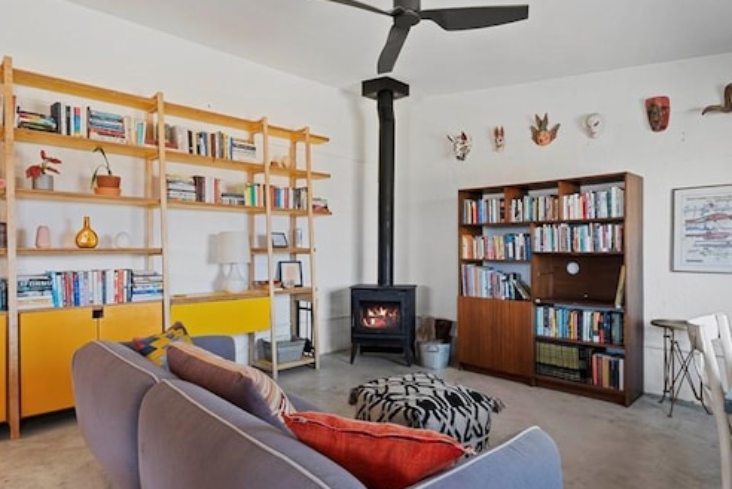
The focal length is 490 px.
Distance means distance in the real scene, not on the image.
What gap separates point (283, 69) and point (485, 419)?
12.0ft

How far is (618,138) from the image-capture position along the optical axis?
426 centimetres

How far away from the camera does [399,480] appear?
106cm

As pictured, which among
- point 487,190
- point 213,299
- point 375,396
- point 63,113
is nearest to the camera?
point 375,396

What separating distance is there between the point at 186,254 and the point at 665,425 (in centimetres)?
379

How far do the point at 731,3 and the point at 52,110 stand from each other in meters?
4.39

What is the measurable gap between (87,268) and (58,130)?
972 mm

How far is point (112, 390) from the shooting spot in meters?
1.74

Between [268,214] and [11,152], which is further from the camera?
[268,214]

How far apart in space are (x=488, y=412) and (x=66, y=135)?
3.10m

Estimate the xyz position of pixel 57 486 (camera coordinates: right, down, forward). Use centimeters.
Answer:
(-149, 117, 231)

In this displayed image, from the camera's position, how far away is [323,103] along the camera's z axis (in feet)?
16.9

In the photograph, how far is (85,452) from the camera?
270cm

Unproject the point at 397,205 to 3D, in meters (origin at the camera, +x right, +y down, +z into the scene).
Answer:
(0.37, -0.44, 5.69)

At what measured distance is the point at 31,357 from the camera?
297 centimetres

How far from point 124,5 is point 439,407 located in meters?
3.39

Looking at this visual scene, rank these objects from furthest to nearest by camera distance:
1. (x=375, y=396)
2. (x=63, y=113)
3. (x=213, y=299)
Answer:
1. (x=213, y=299)
2. (x=63, y=113)
3. (x=375, y=396)

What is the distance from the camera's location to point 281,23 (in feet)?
12.1

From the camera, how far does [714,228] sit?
12.4ft

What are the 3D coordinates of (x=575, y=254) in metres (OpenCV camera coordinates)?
(1.85, 0.10, 4.35)

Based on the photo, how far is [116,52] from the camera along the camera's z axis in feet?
12.1

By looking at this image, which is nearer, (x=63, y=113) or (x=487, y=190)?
(x=63, y=113)

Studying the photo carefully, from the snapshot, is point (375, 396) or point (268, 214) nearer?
point (375, 396)
